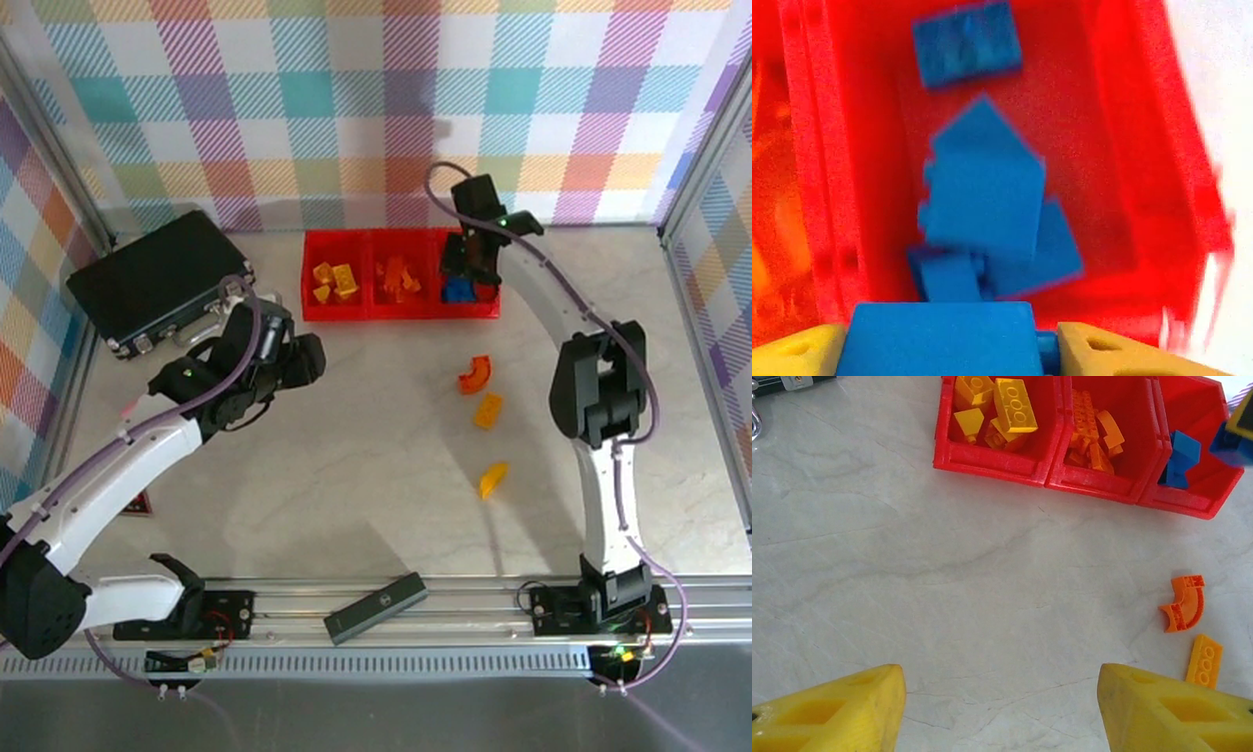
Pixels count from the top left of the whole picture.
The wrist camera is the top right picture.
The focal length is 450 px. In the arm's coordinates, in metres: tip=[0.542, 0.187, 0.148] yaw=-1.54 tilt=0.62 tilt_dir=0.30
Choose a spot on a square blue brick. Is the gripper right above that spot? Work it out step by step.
Square blue brick: pixel (930, 358)
Going straight down, the gripper lands at: (948, 351)
Error right in the image ≈ 0.000 m
Error up in the image ≈ 0.002 m
Image right, in the arm's axes = (cos(yaw), sin(yaw)) = (cos(-1.54), sin(-1.54)) = (0.031, -1.000)
Image up, in the arm's axes = (-sin(yaw), cos(yaw)) = (1.000, 0.031)
Move = error right · image right + error up · image up = 0.000 · (0.031, -1.000) + 0.002 · (1.000, 0.031) = (0.002, 0.000) m
Goal = tip + move = (0.542, 0.187) + (0.002, 0.000) = (0.544, 0.187) m
Length of the move = √(0.002² + 0.000²) = 0.002 m
Lined up (within 0.02 m)? 0.002 < 0.02, so yes
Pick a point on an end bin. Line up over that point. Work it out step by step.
End bin: pixel (1172, 133)
Going straight down, the gripper lands at: (948, 351)
Error right in the image ≈ 0.061 m
Error up in the image ≈ 0.053 m
Image right, in the arm's axes = (cos(yaw), sin(yaw)) = (cos(-1.54), sin(-1.54)) = (0.031, -1.000)
Image up, in the arm's axes = (-sin(yaw), cos(yaw)) = (1.000, 0.031)
Move = error right · image right + error up · image up = 0.061 · (0.031, -1.000) + 0.053 · (1.000, 0.031) = (0.055, -0.059) m
Goal = tip + move = (0.542, 0.187) + (0.055, -0.059) = (0.597, 0.128) m
Length of the move = √(0.055² + (-0.059)²) = 0.081 m
Lined up before moving (within 0.02 m)? 0.081 ≥ 0.02, so no
